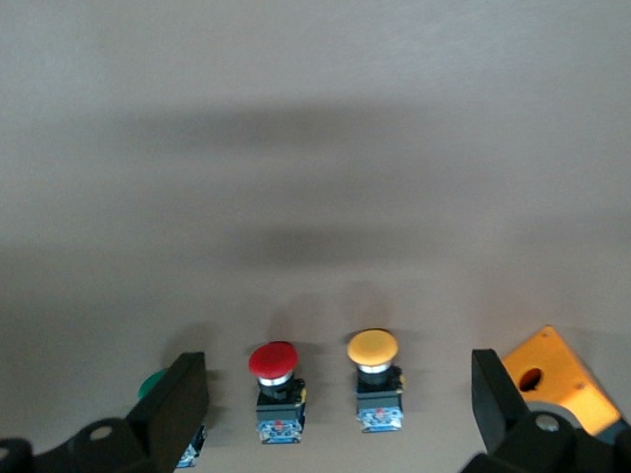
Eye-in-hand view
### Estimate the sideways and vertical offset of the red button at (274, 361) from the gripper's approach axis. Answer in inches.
The gripper should go 2.4 inches left and 3.6 inches down.

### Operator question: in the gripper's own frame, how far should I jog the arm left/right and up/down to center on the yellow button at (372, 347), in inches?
Shift 0.6 inches right and 3.1 inches down.

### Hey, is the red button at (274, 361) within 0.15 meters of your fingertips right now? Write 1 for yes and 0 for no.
0

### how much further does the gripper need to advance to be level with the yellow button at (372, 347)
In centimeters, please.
Around 17.7 centimeters forward.

